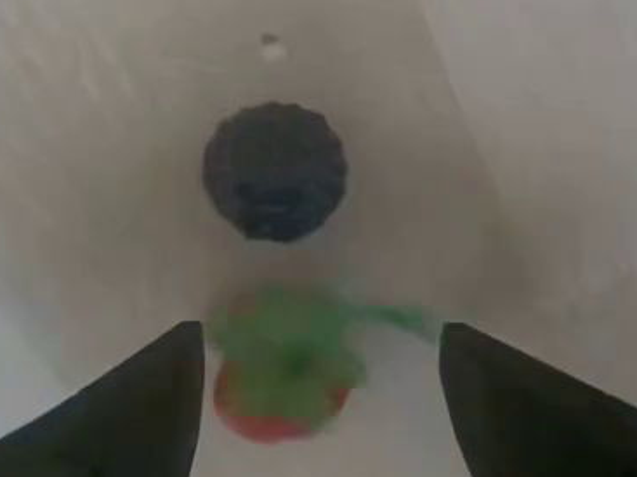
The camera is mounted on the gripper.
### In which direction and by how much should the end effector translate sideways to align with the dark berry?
0.012 m to the left

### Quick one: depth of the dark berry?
0.097 m

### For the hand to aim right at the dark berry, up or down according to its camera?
up

